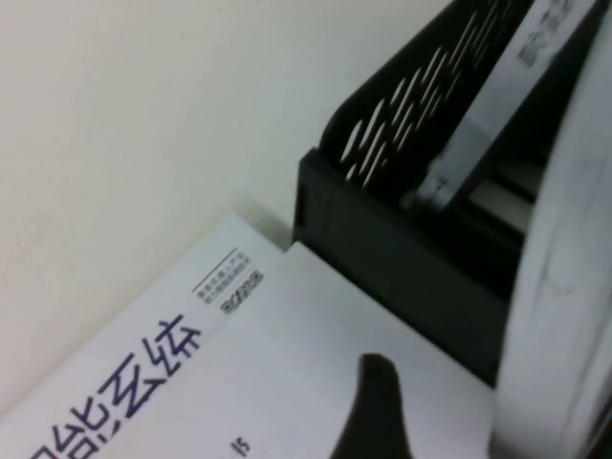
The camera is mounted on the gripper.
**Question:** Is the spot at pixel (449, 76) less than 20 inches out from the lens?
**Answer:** Yes

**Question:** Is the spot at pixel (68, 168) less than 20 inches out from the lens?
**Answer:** Yes

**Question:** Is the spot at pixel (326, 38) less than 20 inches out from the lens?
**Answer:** Yes

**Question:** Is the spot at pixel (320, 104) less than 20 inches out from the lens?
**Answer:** Yes

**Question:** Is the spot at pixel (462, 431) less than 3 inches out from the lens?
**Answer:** No

